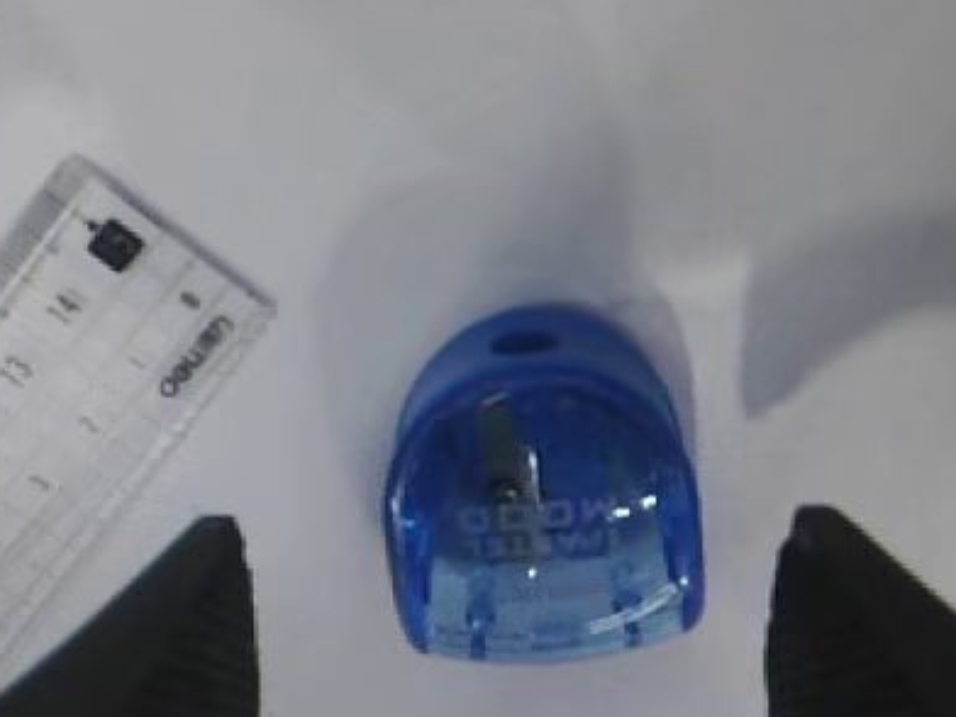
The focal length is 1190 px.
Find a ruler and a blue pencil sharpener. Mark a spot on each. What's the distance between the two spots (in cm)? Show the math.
Ruler: pixel (28, 420), depth ≈ 15.0 cm
Blue pencil sharpener: pixel (542, 513), depth ≈ 13.4 cm
Difference across the image ≈ 6.4 cm
Depth difference = 15.0 - 13.4 = 1.6 cm
Straight-line distance = sqrt(difference across the image^2 + depth difference^2) = sqrt(6.4^2 + 1.6^2) = 6.6 cm
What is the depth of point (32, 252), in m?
0.143
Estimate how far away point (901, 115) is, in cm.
13.7
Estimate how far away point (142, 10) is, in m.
0.134
